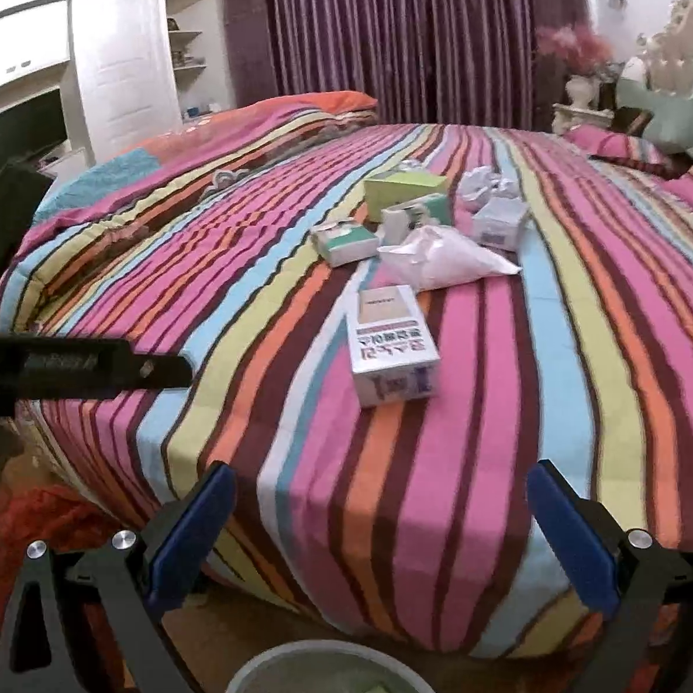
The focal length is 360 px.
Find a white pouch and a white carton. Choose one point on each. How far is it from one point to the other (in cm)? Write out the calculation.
White pouch: pixel (434, 257), depth: about 26.8 cm
White carton: pixel (395, 358), depth: about 19.1 cm
Gap in the image plane: about 8.6 cm
Depth gap = 26.8 - 19.1 = 7.7 cm
Straight-line distance = sqrt(gap in the image plane^2 + depth gap^2) = sqrt(8.6^2 + 7.7^2) = 11.5 cm
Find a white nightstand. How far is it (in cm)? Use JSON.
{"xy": [568, 117], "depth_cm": 140.1}
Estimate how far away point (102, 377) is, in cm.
9.7
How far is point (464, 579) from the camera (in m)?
0.164
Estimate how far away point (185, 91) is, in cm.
216.8
